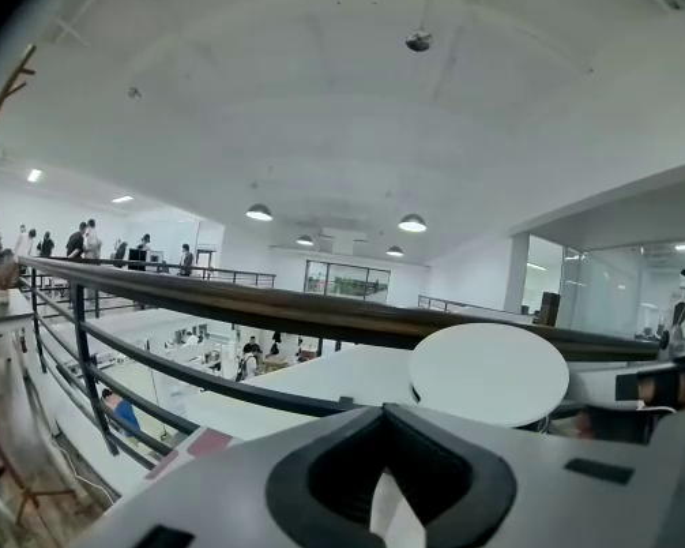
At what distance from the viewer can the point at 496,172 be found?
2.578 metres

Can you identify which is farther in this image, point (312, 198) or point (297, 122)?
point (312, 198)

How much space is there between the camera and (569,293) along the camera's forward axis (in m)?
2.343

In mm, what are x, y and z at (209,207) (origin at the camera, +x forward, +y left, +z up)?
(4264, 2941, 1488)

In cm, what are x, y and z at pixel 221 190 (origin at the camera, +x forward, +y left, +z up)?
(431.1, 269.8, 187.9)

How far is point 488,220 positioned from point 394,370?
2.894 metres

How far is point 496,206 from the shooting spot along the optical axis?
2.641m

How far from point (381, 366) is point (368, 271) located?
4762 mm

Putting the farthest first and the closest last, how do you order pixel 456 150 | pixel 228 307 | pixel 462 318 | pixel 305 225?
pixel 305 225, pixel 456 150, pixel 228 307, pixel 462 318

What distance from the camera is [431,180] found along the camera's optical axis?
11.940ft

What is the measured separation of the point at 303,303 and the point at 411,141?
140.08 inches

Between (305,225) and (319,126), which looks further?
(305,225)

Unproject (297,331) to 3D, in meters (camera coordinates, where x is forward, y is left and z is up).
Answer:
(0.373, 0.085, -0.105)

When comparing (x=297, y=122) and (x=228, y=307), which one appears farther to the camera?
(x=297, y=122)

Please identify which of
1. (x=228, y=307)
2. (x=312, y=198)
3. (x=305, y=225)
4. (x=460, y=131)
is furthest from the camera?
(x=305, y=225)

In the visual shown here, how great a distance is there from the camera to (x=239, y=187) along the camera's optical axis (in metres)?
4.546

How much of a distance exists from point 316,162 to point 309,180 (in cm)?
59.3

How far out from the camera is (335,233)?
6.242 m

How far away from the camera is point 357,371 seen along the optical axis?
1.834 m

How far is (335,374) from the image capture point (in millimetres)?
1842

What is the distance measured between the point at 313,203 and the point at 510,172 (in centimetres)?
432.3

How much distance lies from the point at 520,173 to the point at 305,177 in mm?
3926

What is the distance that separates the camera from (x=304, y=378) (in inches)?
71.77
